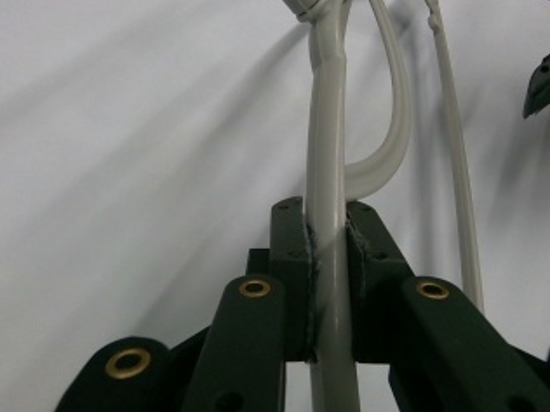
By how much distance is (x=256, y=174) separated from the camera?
0.633 ft

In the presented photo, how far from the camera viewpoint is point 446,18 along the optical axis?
0.957ft

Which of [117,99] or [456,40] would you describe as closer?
[117,99]

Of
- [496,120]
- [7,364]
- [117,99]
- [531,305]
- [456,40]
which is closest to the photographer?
[7,364]

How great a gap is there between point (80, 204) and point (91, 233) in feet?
0.053

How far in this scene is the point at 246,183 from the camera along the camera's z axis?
0.620 ft

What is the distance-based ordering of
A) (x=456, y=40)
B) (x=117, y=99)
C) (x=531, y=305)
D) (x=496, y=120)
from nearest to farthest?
(x=531, y=305), (x=117, y=99), (x=496, y=120), (x=456, y=40)

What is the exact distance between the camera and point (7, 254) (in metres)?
0.156

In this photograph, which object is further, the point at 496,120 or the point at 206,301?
the point at 496,120

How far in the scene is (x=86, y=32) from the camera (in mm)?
229

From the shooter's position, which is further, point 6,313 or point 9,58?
point 9,58

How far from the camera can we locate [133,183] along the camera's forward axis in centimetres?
18.0

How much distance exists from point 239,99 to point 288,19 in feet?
0.294

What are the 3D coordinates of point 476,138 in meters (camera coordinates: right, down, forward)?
(0.125, -0.042, 0.230)

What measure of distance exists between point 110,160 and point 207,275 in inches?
2.98

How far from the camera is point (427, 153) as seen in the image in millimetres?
217

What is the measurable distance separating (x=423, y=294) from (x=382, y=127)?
0.559ft

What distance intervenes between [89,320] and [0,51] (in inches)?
6.50

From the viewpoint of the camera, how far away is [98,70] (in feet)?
0.702

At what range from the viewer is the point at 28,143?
0.184 m

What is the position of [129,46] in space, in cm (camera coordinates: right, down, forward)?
(-8.7, -9.6, 22.8)

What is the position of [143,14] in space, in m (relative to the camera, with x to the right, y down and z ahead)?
(-0.085, -0.124, 0.246)

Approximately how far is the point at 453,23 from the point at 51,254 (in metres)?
0.314
